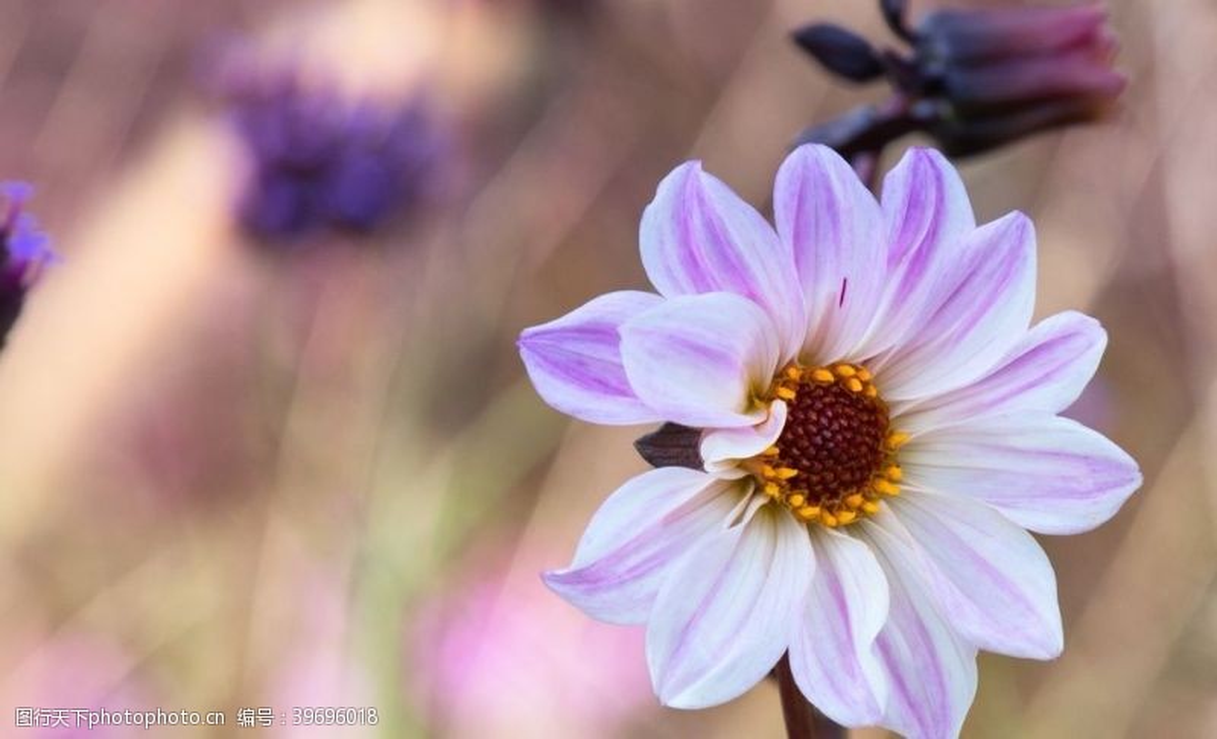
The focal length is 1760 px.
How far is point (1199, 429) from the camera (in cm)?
39.6
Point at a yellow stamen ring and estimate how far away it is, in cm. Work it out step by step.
Position in the image: (831, 446)
Edges: (829, 365), (831, 526)
Size in the image = sqrt((831 - 829)**2 + (526 - 365)**2) = 161 px
True size ~ 1.9 cm
Depth = focal length * true size / size in the image = 1760 * 1.9 / 161 = 20.8 cm
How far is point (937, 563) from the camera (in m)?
0.207
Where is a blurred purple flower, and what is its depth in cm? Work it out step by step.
Position in the image: (326, 152)
Edges: (235, 128), (432, 177)
Size in the image = sqrt((432 - 235)**2 + (177 - 128)**2) = 203 px
True size ~ 4.1 cm
Depth = focal length * true size / size in the image = 1760 * 4.1 / 203 = 35.5 cm
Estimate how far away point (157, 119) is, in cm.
40.0
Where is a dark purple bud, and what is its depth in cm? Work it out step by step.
Position in the image: (1010, 123)
Edges: (936, 139), (1109, 104)
Size in the image = sqrt((1109 - 936)**2 + (139 - 104)**2) = 177 px
True size ~ 2.6 cm
Depth = focal length * true size / size in the image = 1760 * 2.6 / 177 = 25.9 cm
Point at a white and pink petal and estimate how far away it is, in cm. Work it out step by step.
Position in the image: (1026, 470)
Edges: (901, 452), (1138, 485)
Size in the image = sqrt((1138 - 901)**2 + (485 - 452)**2) = 239 px
True size ~ 2.8 cm
Depth = focal length * true size / size in the image = 1760 * 2.8 / 239 = 20.6 cm
